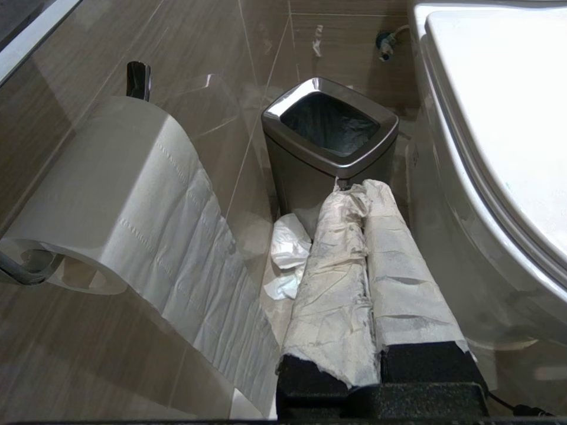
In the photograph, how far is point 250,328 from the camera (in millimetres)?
439

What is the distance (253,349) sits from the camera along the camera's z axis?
1.515ft

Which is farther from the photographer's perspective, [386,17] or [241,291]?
[386,17]

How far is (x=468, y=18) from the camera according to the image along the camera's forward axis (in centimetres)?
54.9

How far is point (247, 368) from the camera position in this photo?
0.446 m

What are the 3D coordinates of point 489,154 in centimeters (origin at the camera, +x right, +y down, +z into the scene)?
(22.5, -6.4, 39.9)

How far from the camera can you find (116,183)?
224mm

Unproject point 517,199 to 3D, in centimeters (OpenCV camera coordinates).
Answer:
(23.6, -1.4, 36.4)

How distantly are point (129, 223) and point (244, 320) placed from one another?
224mm

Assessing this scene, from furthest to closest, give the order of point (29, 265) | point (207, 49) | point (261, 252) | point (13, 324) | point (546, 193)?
point (261, 252) → point (207, 49) → point (546, 193) → point (13, 324) → point (29, 265)

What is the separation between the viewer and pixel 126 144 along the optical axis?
237mm

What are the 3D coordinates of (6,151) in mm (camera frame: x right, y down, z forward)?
(-173, -38, 258)

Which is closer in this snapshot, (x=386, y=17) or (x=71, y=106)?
(x=71, y=106)

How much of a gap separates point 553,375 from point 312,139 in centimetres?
63.3

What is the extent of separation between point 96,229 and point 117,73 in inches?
7.45

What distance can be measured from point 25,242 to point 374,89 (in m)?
1.039

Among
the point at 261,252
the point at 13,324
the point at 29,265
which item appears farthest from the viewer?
the point at 261,252

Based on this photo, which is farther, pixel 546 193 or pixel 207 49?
pixel 207 49

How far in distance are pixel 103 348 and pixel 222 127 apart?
339mm

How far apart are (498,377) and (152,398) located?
57.2 centimetres

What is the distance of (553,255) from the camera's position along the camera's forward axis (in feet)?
1.098

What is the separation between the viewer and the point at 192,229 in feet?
0.932

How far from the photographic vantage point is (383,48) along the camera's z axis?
0.966 meters
